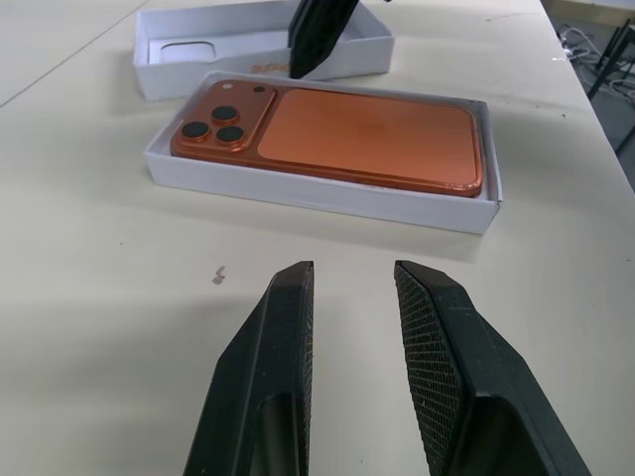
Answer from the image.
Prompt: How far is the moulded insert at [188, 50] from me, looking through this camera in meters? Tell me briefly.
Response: Looks like 0.313 m.

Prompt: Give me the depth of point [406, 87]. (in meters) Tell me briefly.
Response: Estimated at 0.280 m.

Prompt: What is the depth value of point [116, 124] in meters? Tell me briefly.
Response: About 0.241 m from the camera.

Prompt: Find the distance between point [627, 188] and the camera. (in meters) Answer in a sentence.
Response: It's 0.215 m away.

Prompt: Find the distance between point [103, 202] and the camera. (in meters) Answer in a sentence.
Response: It's 0.194 m away.

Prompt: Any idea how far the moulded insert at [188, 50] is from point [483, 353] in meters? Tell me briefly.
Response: Approximately 0.331 m.

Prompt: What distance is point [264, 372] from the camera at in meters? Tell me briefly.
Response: Depth: 0.061 m.

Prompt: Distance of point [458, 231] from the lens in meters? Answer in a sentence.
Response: Point [458, 231] sits about 0.186 m away.

